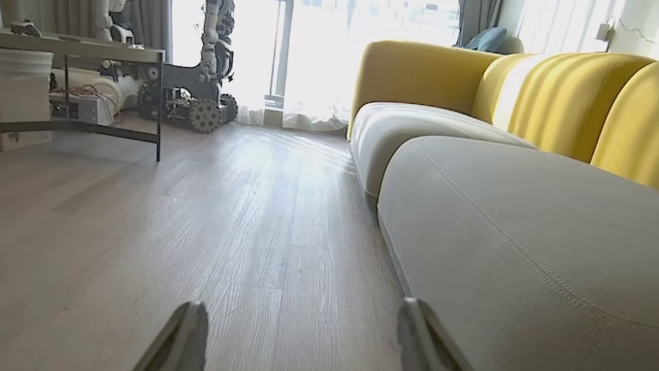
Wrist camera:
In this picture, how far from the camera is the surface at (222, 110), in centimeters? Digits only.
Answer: 341.5
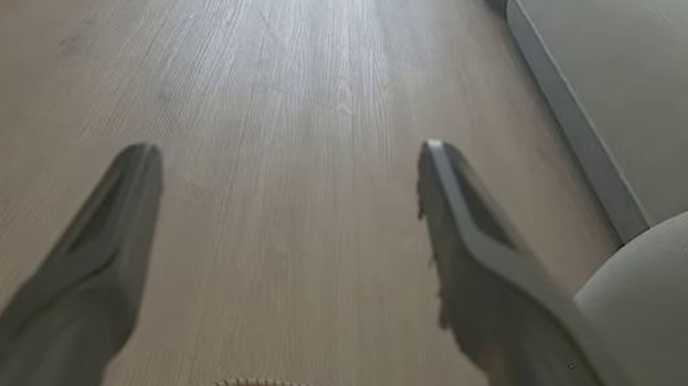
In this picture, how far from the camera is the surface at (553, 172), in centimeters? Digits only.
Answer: 129.1
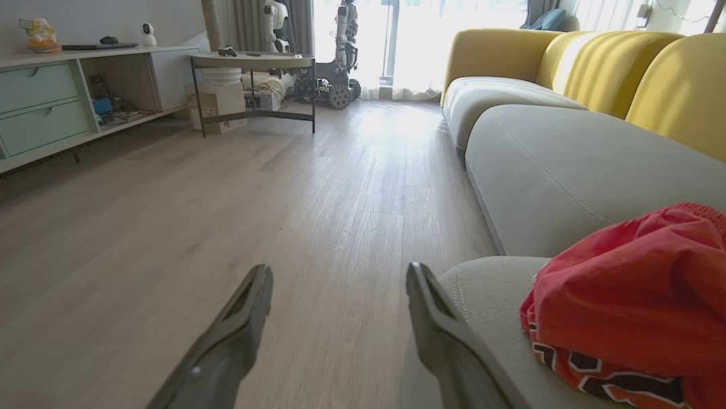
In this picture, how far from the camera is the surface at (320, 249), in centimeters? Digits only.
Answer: 108.4
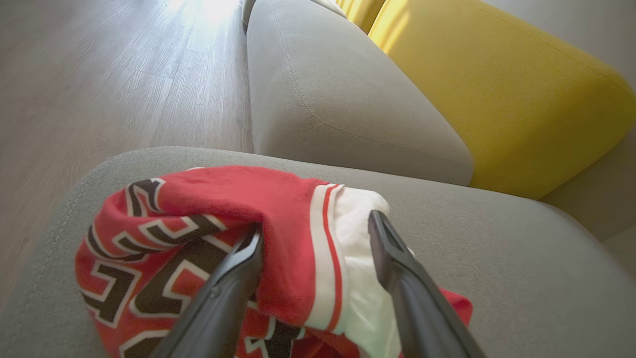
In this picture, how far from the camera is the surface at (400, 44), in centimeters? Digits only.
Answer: 109.4
